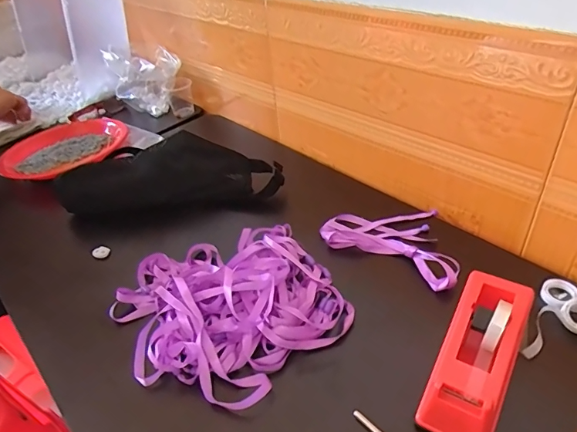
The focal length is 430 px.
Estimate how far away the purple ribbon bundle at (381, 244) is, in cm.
57.7
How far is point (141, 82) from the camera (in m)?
0.923
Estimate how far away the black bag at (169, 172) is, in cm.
71.6
